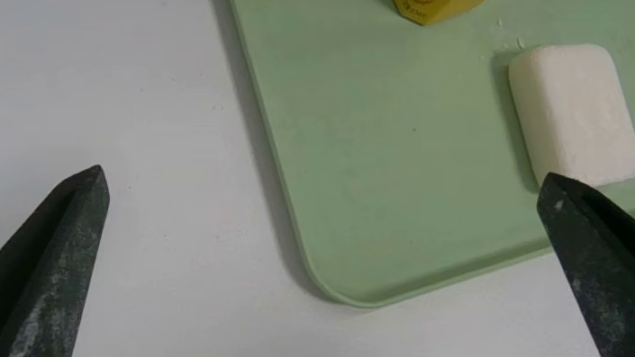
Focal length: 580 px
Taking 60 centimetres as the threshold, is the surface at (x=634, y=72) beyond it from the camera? No.
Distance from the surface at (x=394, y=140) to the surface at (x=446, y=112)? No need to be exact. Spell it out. Four centimetres.
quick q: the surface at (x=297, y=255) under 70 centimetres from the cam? Yes.
